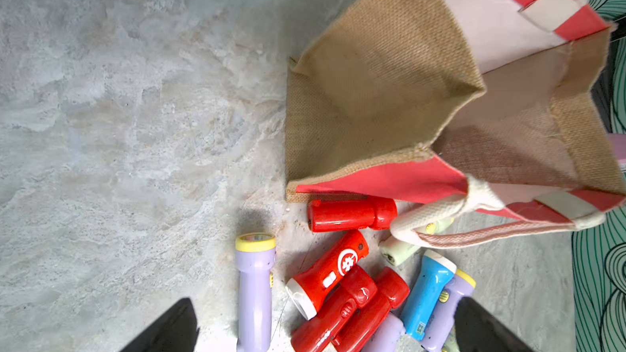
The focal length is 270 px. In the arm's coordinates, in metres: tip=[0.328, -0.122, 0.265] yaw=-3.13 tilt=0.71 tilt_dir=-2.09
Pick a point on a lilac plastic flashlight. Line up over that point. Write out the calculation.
Lilac plastic flashlight: at (256, 245)
Spot straight below the gripper: (241, 226)
Offset right in the image ≈ 0.010 m
Offset up in the image ≈ -0.015 m
Image right, in the arm's axes = (cos(yaw), sin(yaw)) = (cos(-3.13), sin(-3.13)) = (-1.000, -0.012)
Image up, in the arm's axes = (-sin(yaw), cos(yaw)) = (0.012, -1.000)
Move = offset right × image right + offset up × image up = 0.010 × (-1.000, -0.012) + (-0.015) × (0.012, -1.000) = (-0.010, 0.015) m
Goal = tip + move = (0.328, -0.122) + (-0.010, 0.015) = (0.318, -0.107) m
Distance to move = √((-0.010)² + 0.015²) = 0.018 m
Lined up already (within 0.02 m)? 0.018 < 0.02, so yes
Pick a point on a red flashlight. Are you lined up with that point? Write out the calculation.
Red flashlight: at (357, 290)
Spot straight below the gripper: (241, 226)
Offset right in the image ≈ 0.136 m
Offset up in the image ≈ -0.077 m
Image right, in the arm's axes = (cos(yaw), sin(yaw)) = (cos(-3.13), sin(-3.13)) = (-1.000, -0.012)
Image up, in the arm's axes = (-sin(yaw), cos(yaw)) = (0.012, -1.000)
Move = offset right × image right + offset up × image up = 0.136 × (-1.000, -0.012) + (-0.077) × (0.012, -1.000) = (-0.137, 0.075) m
Goal = tip + move = (0.328, -0.122) + (-0.137, 0.075) = (0.191, -0.047) m
Distance to move = √((-0.137)² + 0.075²) = 0.156 m
Lined up (within 0.02 m)? 0.156 ≥ 0.02, so no
